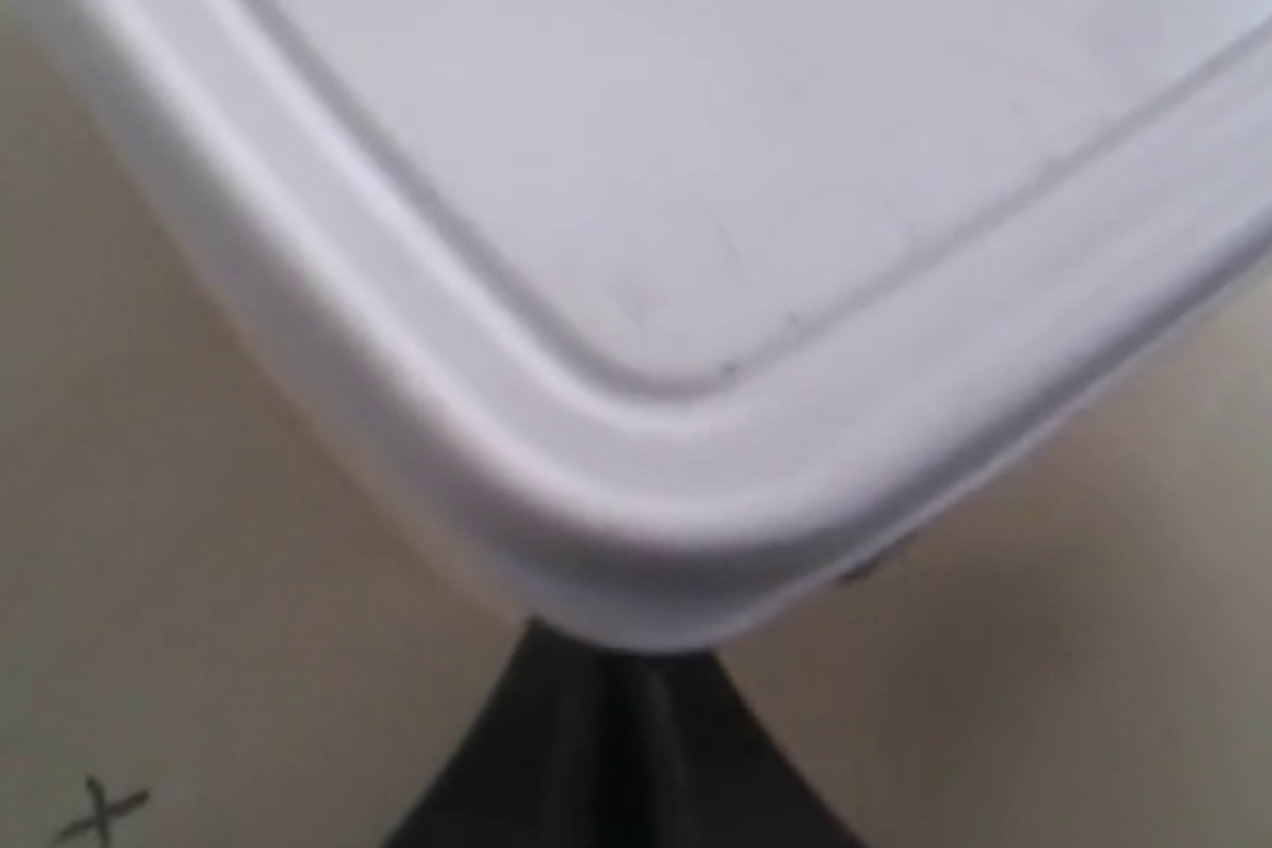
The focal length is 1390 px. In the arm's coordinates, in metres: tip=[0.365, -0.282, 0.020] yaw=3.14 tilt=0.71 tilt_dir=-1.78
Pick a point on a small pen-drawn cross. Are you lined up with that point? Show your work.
Small pen-drawn cross: at (103, 818)
Going straight down, the gripper lands at: (550, 733)
Offset right in the image ≈ -0.047 m
Offset up in the image ≈ -0.009 m
Image right, in the arm's axes = (cos(yaw), sin(yaw)) = (cos(3.14), sin(3.14)) = (-1.000, 0.002)
Image up, in the arm's axes = (-sin(yaw), cos(yaw)) = (-0.002, -1.000)
Move = offset right · image right + offset up · image up = -0.047 · (-1.000, 0.002) + (-0.009) · (-0.002, -1.000) = (0.047, 0.009) m
Goal = tip + move = (0.365, -0.282) + (0.047, 0.009) = (0.412, -0.273) m
Length of the move = √(0.047² + 0.009²) = 0.048 m
Lined up (within 0.02 m)? 0.048 ≥ 0.02, so no
